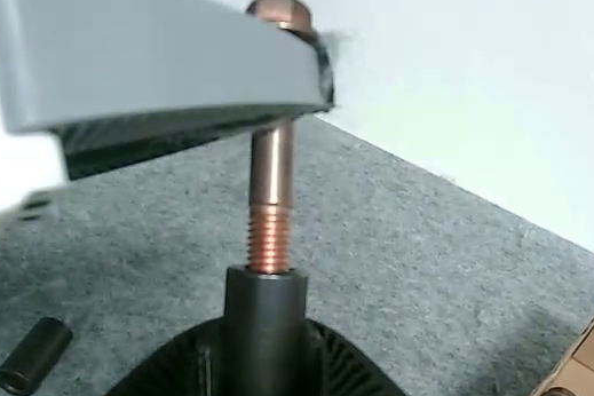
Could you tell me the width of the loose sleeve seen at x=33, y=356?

0.7 in

